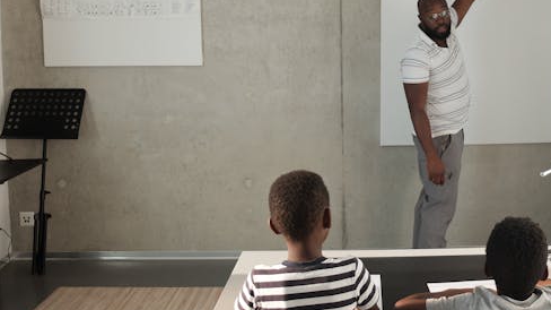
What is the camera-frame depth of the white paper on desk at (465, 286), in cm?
211.7
